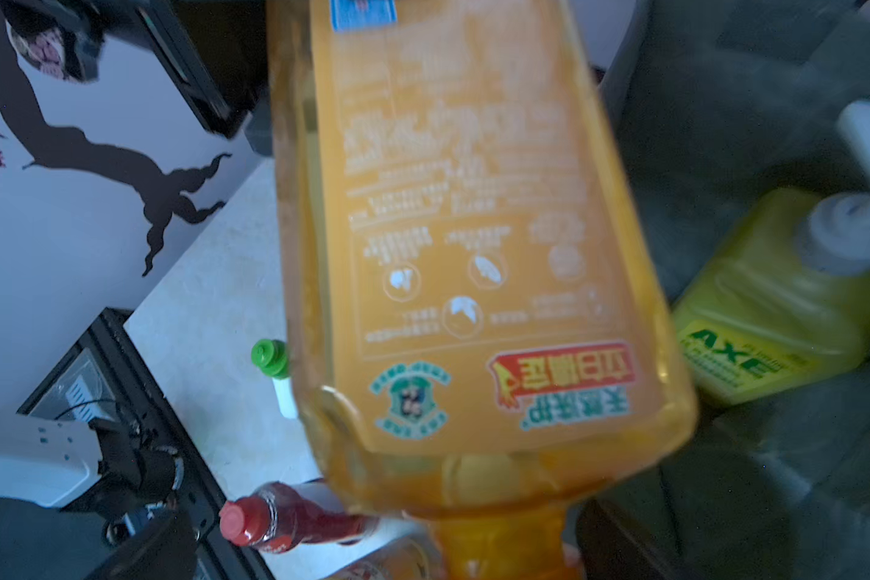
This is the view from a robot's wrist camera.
Moving the yellow AXE pump bottle @ 786,317 only sideways to close the gap with the tall orange pump bottle @ 463,229, does it go right or left?
A: right
B: left
B: left
If the picture stays fixed, which way must the frame move to put the yellow AXE pump bottle @ 786,317 in the centre, right or left?
A: right
B: left
A: right
If the camera focused exactly on the yellow AXE pump bottle @ 786,317, would the tall orange pump bottle @ 463,229 be blurred because it lies behind the focus or in front of the focus?
A: behind the focus
B: in front of the focus
B: in front of the focus
